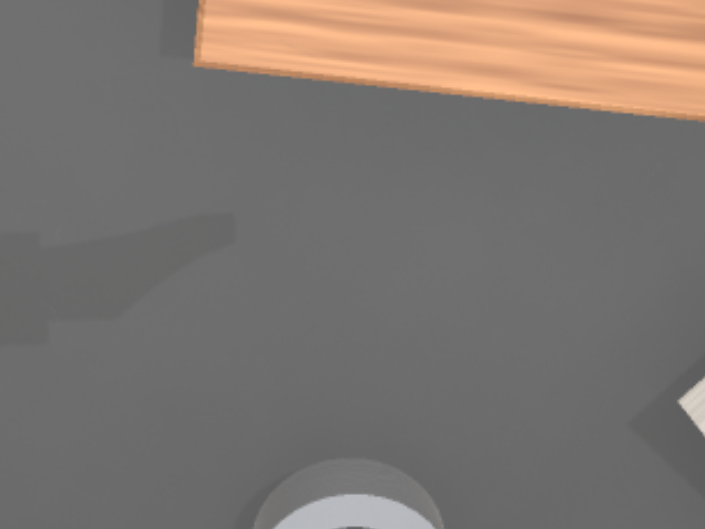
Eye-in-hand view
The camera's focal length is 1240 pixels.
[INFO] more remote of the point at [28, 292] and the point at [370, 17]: the point at [28, 292]
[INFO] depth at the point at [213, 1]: 9 in
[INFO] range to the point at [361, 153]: 11 in
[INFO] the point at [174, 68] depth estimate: 11 in
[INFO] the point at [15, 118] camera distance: 11 in
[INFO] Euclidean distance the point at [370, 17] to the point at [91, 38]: 3 in
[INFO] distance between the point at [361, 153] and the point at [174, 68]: 2 in
